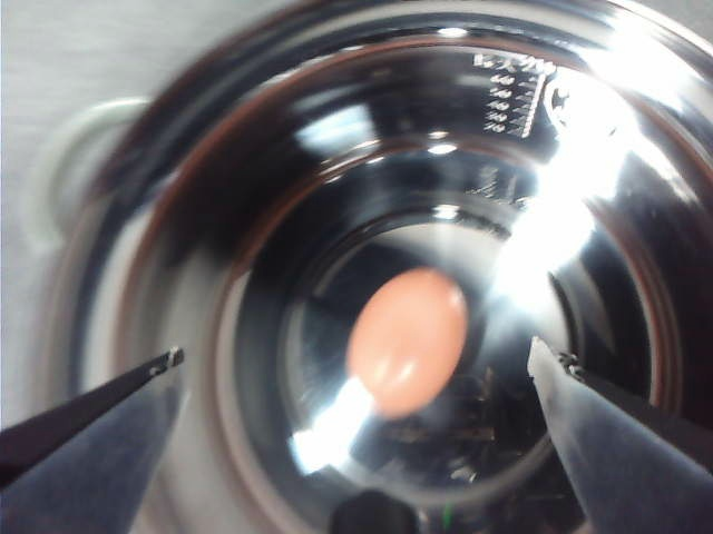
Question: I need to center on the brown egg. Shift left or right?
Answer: Right

